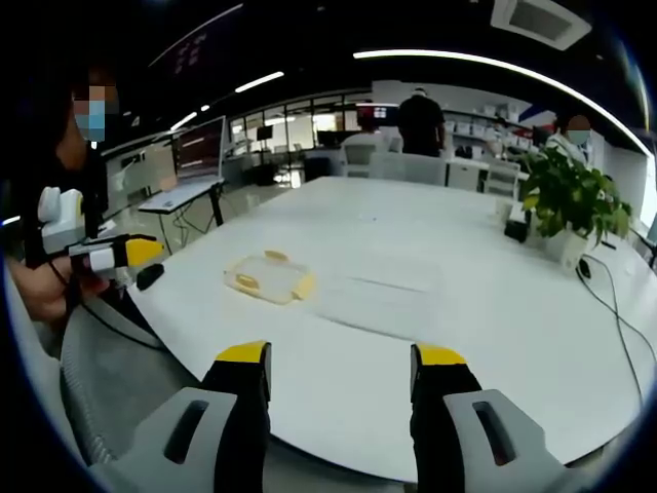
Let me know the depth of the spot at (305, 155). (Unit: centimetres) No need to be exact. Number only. 475
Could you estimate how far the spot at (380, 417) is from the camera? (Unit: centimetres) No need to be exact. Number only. 18
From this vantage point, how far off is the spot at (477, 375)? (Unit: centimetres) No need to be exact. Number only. 20
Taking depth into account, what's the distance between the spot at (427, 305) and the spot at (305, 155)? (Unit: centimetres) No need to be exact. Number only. 507
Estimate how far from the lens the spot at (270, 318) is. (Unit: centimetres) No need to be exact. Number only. 32
